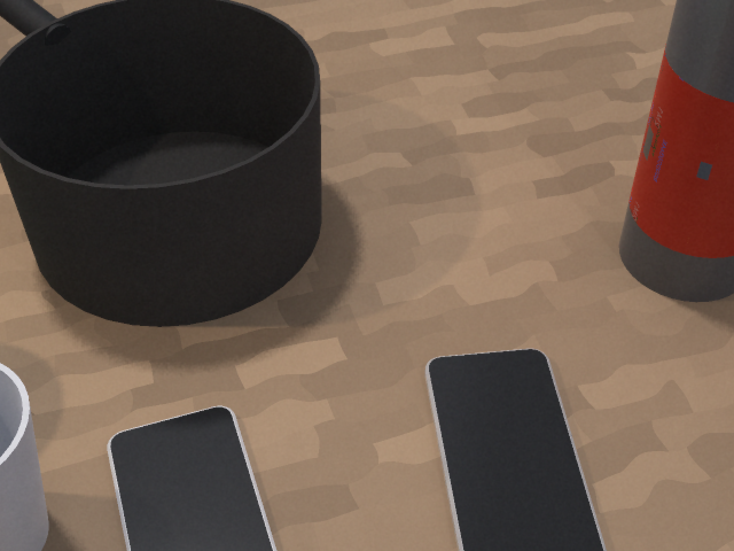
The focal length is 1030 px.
Query: How much more depth does the pot at (159, 126) have than the spot at pixel (59, 185)?
Result: 19.8 cm
Query: Which is further off, the spot at pixel (254, 1) or the spot at pixel (563, 173)?
Result: The spot at pixel (254, 1)
Query: From this vantage point, how far off is the spot at pixel (133, 220)?
Result: 58.0 cm
Query: What's the depth of the spot at pixel (661, 38) in this frame?
Result: 87.5 cm
Query: what is distance of the spot at pixel (647, 68) to the camera
Result: 84.4 cm
